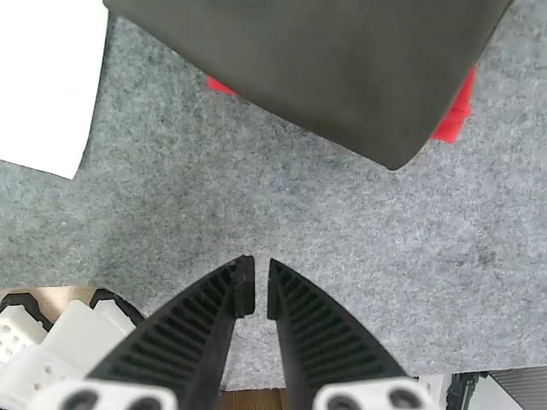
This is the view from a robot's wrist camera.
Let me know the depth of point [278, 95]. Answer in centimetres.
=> 17cm
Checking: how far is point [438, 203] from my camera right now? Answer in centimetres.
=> 27cm
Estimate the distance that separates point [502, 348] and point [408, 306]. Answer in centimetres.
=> 10cm
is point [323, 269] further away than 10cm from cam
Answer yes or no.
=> yes
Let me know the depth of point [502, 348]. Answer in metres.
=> 0.32m
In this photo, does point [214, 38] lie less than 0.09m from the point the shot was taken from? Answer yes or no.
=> no
